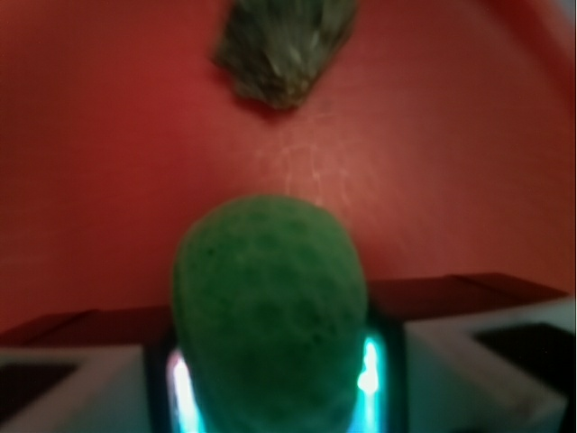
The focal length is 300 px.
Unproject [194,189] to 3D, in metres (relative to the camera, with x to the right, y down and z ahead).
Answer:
(-0.025, -0.010, 0.094)

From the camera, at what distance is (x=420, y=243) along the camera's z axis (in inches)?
3.78

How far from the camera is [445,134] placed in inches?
3.68

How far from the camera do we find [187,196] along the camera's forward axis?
94mm

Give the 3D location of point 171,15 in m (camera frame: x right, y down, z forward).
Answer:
(-0.032, -0.065, 0.090)

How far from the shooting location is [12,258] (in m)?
0.10

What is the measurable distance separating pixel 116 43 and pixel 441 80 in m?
0.10

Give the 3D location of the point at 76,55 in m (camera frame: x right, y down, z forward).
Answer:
(-0.065, -0.054, 0.091)

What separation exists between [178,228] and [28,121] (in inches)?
2.48

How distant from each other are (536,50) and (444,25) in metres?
0.03

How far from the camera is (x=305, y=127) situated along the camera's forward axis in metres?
0.09

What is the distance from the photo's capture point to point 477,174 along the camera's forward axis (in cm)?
9.5

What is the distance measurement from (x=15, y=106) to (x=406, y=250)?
0.14 meters

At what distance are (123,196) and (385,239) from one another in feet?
0.28

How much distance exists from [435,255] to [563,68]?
0.257ft

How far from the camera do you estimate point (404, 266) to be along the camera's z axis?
9.6 cm

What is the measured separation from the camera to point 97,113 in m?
0.09

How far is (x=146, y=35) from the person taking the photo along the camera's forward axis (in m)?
0.09
